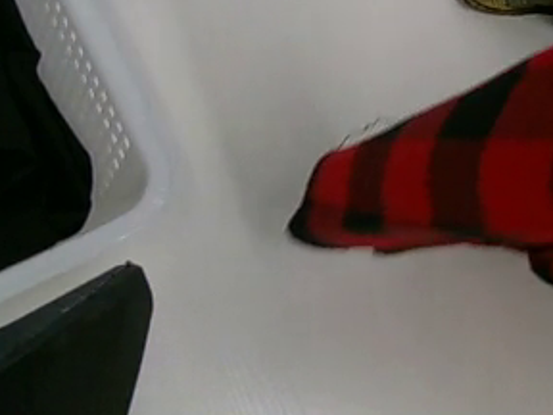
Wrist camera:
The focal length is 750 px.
**Compute the depth of pixel 392,104 in camera coordinates. [centimeters]**
Depth: 58.2 cm.

**What depth does the camera see pixel 279,85 at, in centimeters?**
Somewhere near 56.8 cm.

**For the log: distance between pixel 35,56 and pixel 279,85, in centimeters?**
The distance is about 17.0 cm.

**Pixel 112,81: less than 30 cm from camera?**
No

**farther from camera: pixel 98,398 than pixel 35,56?**
No

**Between pixel 112,81 and pixel 392,104, what's the distance, in centimeters?**
Around 23.6 cm, point to point.

